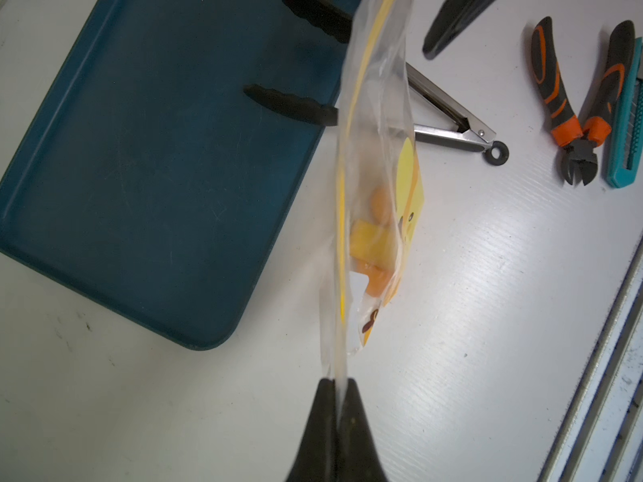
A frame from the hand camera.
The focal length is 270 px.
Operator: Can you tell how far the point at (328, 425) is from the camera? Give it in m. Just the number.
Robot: 0.072
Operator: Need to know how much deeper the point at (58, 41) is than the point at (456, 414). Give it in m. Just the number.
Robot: 0.071
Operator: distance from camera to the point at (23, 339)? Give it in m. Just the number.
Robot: 0.278
